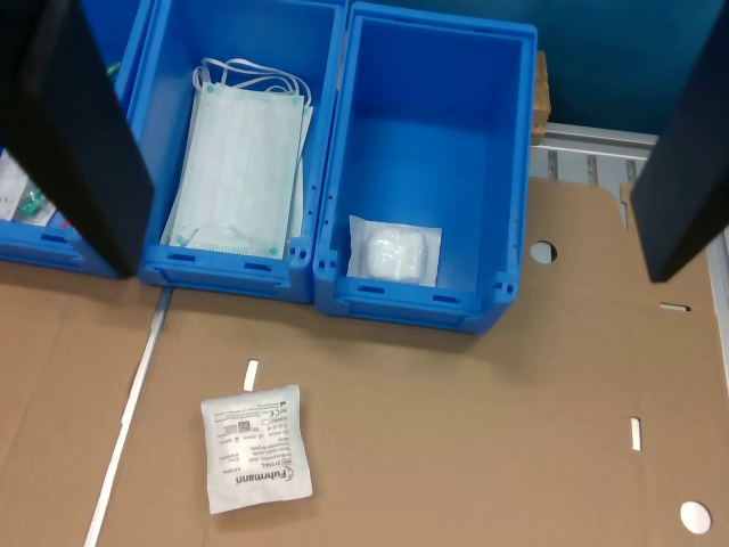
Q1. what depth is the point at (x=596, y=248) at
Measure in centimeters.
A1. 66 centimeters

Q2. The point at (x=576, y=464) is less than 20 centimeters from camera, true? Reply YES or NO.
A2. NO

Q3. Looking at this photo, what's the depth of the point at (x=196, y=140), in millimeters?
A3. 638 millimeters

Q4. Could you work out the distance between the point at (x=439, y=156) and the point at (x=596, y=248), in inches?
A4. 7 inches

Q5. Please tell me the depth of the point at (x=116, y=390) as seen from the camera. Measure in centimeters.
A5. 56 centimeters

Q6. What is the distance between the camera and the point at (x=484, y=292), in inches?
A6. 21 inches

